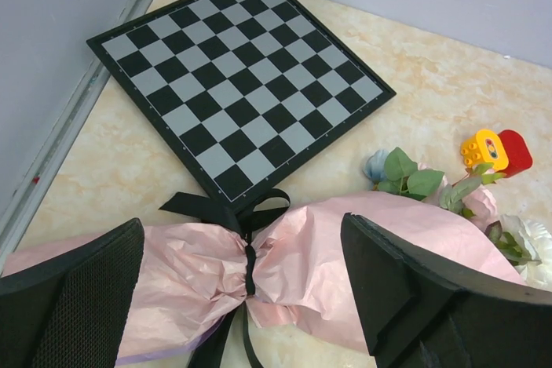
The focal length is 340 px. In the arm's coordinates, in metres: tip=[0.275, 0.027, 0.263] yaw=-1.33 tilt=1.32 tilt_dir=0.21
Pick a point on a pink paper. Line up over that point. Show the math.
Pink paper: at (191, 286)
Where the gripper would land: (219, 286)
Offset right in the image ≈ -0.027 m
Offset up in the image ≈ -0.001 m
Image right, in the arm's axes = (cos(yaw), sin(yaw)) = (cos(-1.33), sin(-1.33)) = (0.238, -0.971)
Image up, in the arm's axes = (-sin(yaw), cos(yaw)) = (0.971, 0.238)
Move = offset right * image right + offset up * image up = -0.027 * (0.238, -0.971) + (-0.001) * (0.971, 0.238) = (-0.007, 0.026) m
New position = tip + move = (0.275, 0.027) + (-0.007, 0.026) = (0.268, 0.053) m
Length of the move = sqrt((-0.007)^2 + 0.026^2) = 0.027 m
Lined up before moving (within 0.02 m)? 0.027 >= 0.02, so no
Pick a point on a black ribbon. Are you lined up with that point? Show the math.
Black ribbon: at (191, 205)
Where the gripper would land: (219, 286)
Offset right in the image ≈ -0.034 m
Offset up in the image ≈ 0.093 m
Image right, in the arm's axes = (cos(yaw), sin(yaw)) = (cos(-1.33), sin(-1.33)) = (0.238, -0.971)
Image up, in the arm's axes = (-sin(yaw), cos(yaw)) = (0.971, 0.238)
Move = offset right * image right + offset up * image up = -0.034 * (0.238, -0.971) + 0.093 * (0.971, 0.238) = (0.082, 0.055) m
New position = tip + move = (0.275, 0.027) + (0.082, 0.055) = (0.357, 0.082) m
Length of the move = sqrt(0.082^2 + 0.055^2) = 0.099 m
Lined up (within 0.02 m)? 0.099 >= 0.02, so no
